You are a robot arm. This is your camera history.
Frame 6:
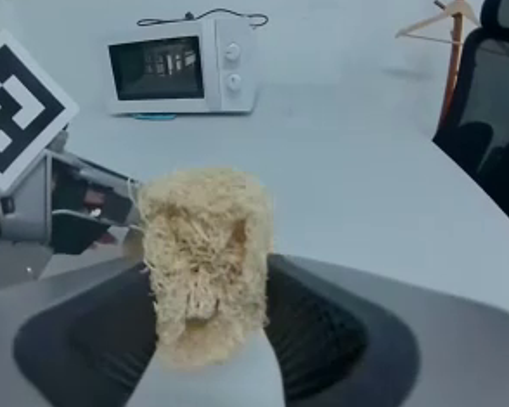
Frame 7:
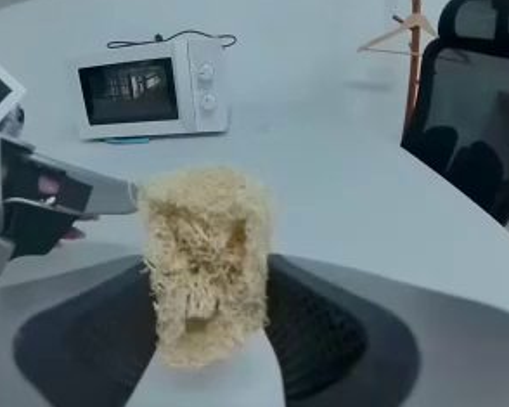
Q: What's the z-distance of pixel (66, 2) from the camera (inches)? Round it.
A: about 29 inches
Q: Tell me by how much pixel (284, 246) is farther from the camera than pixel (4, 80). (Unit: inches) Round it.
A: about 10 inches
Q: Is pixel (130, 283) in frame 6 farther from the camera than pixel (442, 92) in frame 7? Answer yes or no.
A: no
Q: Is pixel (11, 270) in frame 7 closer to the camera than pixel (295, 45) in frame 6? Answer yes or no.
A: yes
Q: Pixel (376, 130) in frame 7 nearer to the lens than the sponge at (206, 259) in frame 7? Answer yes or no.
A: no
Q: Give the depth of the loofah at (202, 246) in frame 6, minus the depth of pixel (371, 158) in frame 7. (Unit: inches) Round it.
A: -17 inches
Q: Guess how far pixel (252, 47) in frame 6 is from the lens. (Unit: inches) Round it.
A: about 22 inches
